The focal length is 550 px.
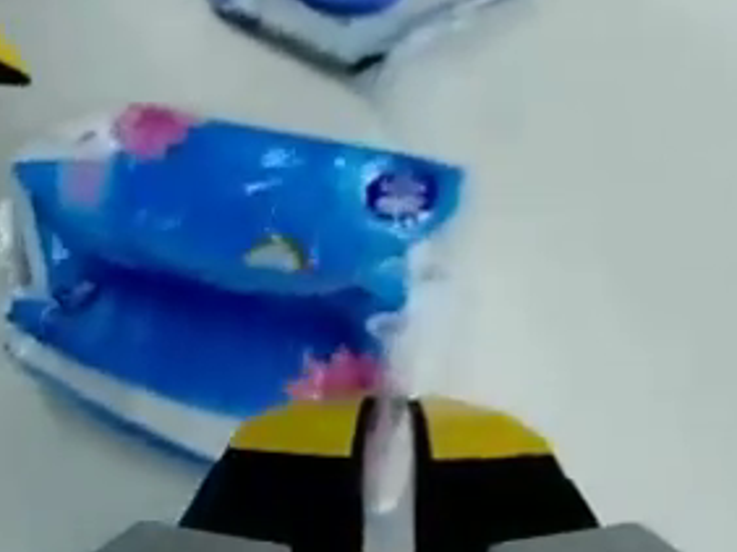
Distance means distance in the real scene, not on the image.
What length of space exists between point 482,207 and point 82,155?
135mm

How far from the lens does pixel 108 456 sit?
0.17 m

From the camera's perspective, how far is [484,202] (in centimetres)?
18.8

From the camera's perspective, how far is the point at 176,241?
15.8cm

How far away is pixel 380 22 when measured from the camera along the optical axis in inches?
8.86

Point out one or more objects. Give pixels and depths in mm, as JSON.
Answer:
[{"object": "tissue pack", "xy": [210, 260], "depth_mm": 155}]

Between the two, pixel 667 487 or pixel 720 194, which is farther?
pixel 720 194

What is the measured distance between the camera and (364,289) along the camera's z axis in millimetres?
141

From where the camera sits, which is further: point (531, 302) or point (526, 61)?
point (526, 61)

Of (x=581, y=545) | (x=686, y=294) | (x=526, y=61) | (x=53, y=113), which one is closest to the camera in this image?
(x=581, y=545)

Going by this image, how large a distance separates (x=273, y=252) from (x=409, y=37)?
0.344 ft

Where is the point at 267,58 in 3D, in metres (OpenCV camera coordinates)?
(-0.047, -0.098, 0.236)

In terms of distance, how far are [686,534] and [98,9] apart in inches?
15.05

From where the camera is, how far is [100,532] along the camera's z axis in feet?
0.50

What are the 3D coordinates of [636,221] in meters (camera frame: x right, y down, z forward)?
(0.092, -0.016, 0.176)

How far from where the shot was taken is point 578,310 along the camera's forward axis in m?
0.17

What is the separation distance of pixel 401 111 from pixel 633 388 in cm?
13.5

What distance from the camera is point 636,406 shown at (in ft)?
0.49
